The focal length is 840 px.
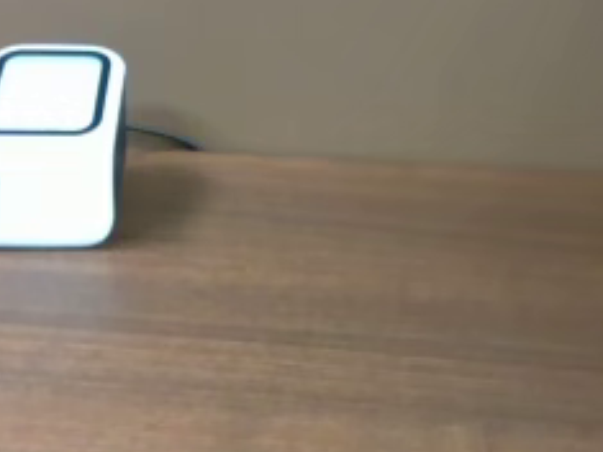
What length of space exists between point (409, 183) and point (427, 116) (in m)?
0.057

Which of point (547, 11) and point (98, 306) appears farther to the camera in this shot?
point (547, 11)

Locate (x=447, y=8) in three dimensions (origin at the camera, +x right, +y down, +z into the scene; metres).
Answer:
(0.103, -0.151, 0.579)

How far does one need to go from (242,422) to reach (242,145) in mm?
307

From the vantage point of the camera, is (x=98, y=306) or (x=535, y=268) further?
(x=535, y=268)

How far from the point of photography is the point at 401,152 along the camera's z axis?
24.91 inches

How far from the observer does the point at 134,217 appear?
1.761 feet

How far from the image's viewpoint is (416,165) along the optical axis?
2.055 ft

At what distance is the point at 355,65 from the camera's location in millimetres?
602

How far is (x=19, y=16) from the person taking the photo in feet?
1.963

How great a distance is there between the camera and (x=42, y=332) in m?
0.425

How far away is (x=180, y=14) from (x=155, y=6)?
0.061 ft

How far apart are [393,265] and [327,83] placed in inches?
6.95

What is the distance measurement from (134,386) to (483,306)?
19.3cm

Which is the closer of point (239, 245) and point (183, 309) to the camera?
point (183, 309)

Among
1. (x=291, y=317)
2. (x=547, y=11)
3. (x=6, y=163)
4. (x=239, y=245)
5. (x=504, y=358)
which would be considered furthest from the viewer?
(x=547, y=11)

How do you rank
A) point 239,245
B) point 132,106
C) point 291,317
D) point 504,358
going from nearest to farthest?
1. point 504,358
2. point 291,317
3. point 239,245
4. point 132,106

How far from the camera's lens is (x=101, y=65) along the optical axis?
536 mm

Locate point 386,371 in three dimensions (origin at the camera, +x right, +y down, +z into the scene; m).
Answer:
(0.042, 0.070, 0.405)

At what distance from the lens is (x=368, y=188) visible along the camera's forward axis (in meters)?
0.587

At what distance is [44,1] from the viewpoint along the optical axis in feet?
1.943

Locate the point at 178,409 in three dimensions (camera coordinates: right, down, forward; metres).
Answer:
(-0.055, 0.082, 0.376)

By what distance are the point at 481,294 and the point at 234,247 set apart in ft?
0.488
